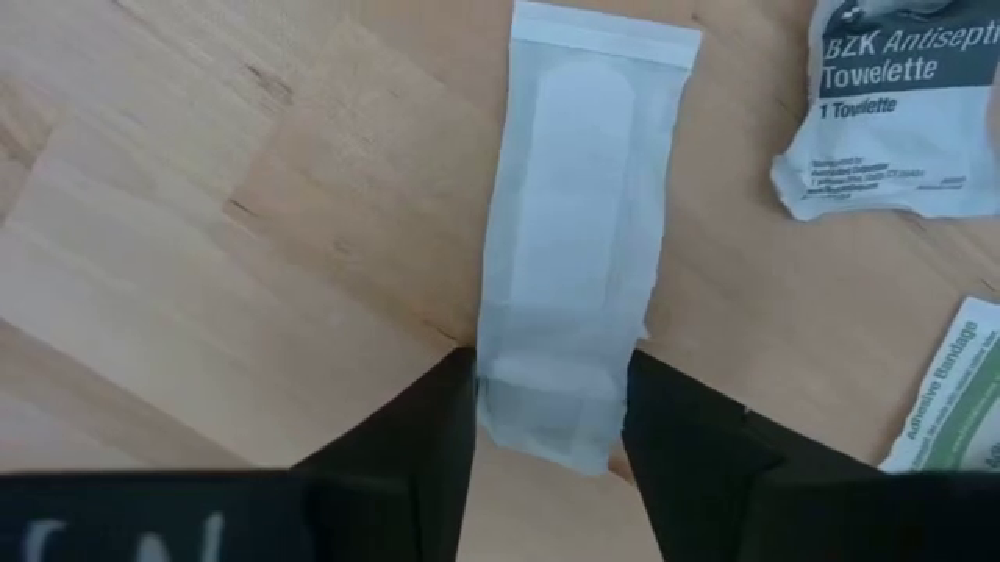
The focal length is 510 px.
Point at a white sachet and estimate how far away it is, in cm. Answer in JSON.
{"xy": [599, 64], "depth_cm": 9.4}
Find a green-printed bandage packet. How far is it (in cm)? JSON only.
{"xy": [949, 437], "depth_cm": 11.9}
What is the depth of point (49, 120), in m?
0.10
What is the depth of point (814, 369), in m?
0.12
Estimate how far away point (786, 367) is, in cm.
11.5
